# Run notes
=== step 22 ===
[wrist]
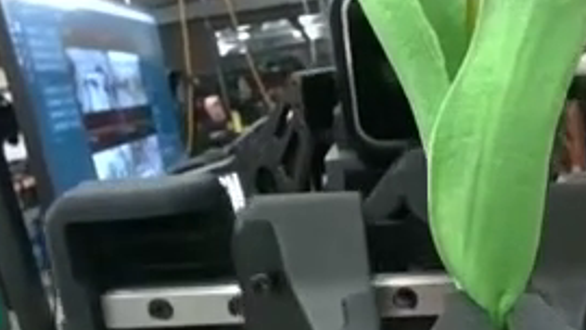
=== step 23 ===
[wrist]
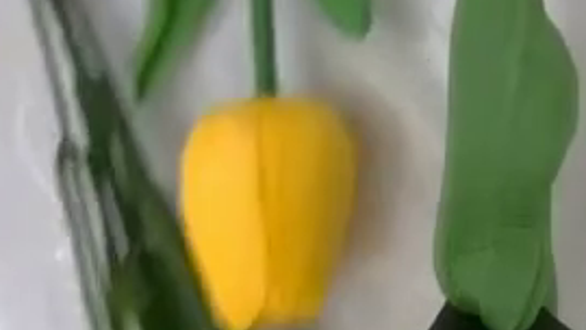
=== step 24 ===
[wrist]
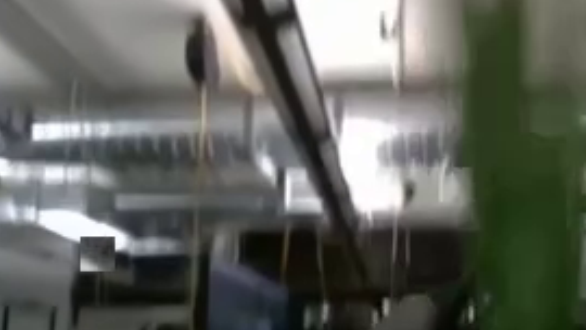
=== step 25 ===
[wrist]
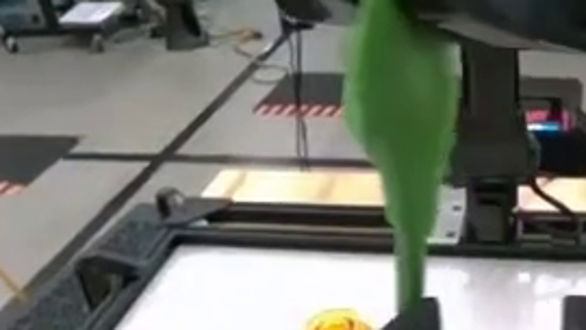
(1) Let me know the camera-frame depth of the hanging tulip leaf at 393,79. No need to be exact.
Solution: 76 mm.
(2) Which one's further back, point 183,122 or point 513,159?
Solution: Point 183,122.
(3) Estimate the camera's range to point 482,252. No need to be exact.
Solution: 734 mm.
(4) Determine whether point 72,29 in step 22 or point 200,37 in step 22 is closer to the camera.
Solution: Point 72,29 in step 22.
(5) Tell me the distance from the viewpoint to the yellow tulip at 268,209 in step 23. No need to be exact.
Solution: 136 mm.
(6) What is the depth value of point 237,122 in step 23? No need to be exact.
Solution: 140 mm.
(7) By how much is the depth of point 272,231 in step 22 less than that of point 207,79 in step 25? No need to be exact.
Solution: 3857 mm.
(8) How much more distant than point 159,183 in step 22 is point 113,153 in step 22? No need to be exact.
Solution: 1028 mm.
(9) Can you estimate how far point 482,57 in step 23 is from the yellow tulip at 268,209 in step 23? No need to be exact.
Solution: 58 mm.
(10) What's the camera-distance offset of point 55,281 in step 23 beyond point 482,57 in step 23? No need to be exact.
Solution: 112 mm.
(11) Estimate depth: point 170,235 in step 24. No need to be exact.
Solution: 5411 mm.
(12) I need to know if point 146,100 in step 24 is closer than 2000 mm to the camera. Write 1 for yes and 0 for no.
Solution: 0
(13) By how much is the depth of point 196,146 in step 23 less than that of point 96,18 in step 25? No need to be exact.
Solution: 4693 mm.
